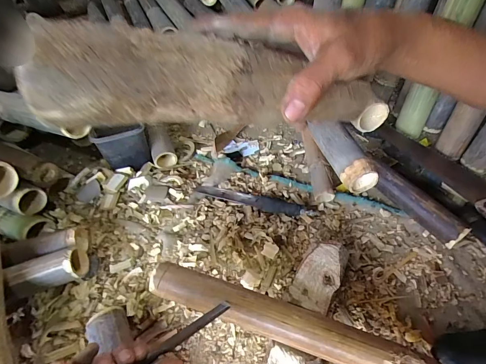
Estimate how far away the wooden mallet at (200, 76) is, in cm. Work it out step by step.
Edges: (15, 69), (382, 103)
Physical size ~ 28.4 cm
Size in the image = sqrt((382 - 15)**2 + (103 - 69)**2) = 369 px
Focal length ~ 310 px
Distance = focal length * physical size / size in the image = 310 * 28.4 / 369 = 23.9 cm
